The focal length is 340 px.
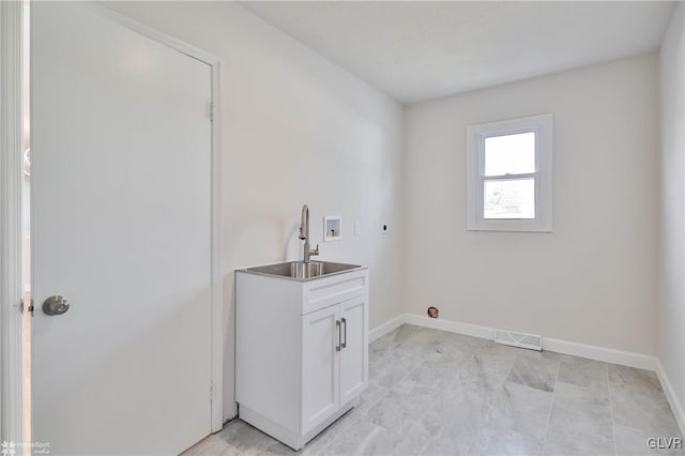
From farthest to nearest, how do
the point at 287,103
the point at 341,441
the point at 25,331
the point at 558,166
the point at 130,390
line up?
the point at 558,166 > the point at 287,103 > the point at 341,441 > the point at 130,390 > the point at 25,331

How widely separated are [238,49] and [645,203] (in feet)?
10.9

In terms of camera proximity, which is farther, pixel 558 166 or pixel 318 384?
pixel 558 166

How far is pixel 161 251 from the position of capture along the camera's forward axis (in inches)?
66.5

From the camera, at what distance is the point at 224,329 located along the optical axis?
201 cm

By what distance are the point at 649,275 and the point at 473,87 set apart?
2.25 m

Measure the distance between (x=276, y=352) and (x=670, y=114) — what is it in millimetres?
3003

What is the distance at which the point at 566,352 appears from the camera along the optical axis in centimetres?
308

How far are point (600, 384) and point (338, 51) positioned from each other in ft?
10.5

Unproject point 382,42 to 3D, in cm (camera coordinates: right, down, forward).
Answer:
(30, -139, 254)

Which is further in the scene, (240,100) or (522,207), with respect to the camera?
(522,207)

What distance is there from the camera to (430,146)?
12.5 ft

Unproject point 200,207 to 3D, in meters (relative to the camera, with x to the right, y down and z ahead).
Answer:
(-0.78, -0.11, 1.86)

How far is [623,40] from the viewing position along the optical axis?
2.51m

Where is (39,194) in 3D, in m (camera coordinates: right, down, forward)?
(-1.15, -0.13, 1.29)

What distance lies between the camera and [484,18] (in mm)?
2230

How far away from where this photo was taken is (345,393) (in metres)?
2.06

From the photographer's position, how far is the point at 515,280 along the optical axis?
335 cm

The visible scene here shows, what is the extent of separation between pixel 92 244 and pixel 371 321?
99.2 inches

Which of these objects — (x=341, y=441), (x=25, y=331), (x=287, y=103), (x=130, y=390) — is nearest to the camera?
(x=25, y=331)

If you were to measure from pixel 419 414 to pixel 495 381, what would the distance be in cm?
80

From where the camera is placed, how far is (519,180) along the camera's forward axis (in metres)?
3.34

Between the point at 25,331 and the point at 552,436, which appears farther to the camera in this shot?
the point at 552,436
